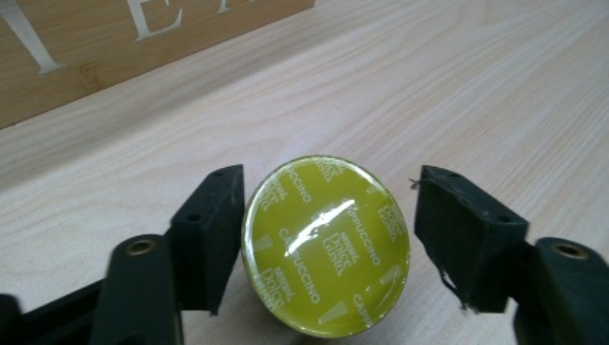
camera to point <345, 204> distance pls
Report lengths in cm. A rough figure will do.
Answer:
8 centimetres
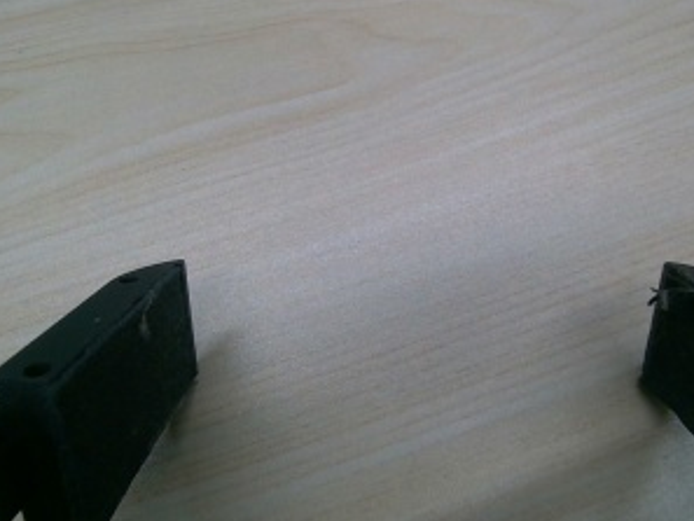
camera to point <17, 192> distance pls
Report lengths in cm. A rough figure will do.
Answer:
12 centimetres
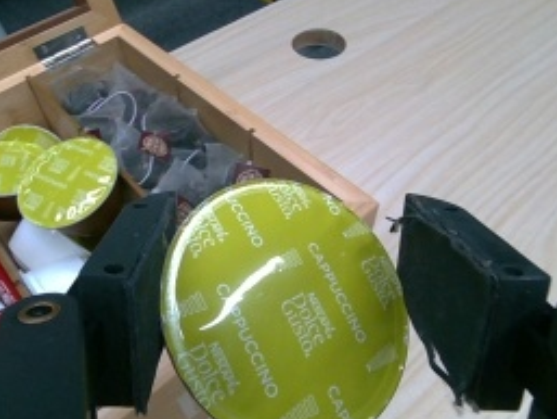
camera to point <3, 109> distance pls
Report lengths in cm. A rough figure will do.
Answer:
29 centimetres
